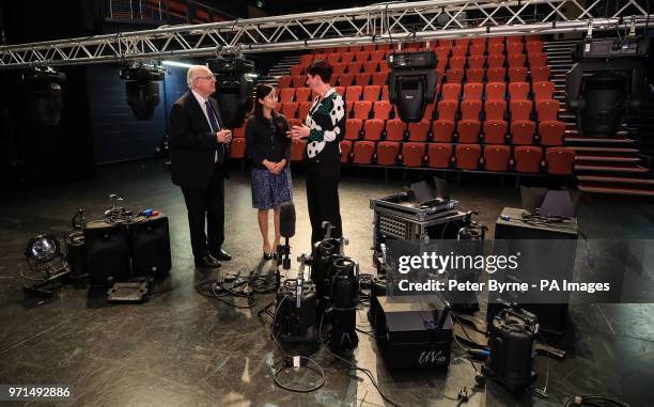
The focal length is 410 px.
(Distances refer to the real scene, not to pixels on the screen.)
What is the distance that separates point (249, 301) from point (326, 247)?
2.53ft

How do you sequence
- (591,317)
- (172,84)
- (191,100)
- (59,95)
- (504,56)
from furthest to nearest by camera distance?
(172,84)
(504,56)
(59,95)
(191,100)
(591,317)

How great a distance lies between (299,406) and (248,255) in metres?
1.97

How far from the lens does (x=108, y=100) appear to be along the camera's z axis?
29.7 ft

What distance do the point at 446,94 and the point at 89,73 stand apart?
7.22 metres

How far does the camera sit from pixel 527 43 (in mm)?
8891

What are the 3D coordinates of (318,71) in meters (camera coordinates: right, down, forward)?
(-0.05, -0.89, 2.75)

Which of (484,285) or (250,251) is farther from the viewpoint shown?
(250,251)

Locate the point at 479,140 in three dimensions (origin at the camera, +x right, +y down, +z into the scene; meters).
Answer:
(2.52, -1.04, 6.77)

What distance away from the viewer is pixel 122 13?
330 inches

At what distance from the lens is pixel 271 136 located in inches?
129

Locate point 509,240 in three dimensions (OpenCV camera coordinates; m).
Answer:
(1.05, 0.22, 2.37)

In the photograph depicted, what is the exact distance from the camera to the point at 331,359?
2164 millimetres

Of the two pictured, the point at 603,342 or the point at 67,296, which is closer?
the point at 603,342

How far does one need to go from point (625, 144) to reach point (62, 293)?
782 centimetres

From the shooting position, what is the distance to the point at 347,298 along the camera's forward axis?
214cm

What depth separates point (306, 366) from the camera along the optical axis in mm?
2105

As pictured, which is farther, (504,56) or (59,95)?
(504,56)

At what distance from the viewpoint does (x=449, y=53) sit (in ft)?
30.1

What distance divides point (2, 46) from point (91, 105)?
11.2 ft

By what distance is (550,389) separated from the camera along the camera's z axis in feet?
6.32

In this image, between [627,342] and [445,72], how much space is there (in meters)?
6.87

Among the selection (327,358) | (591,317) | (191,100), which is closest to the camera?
(327,358)
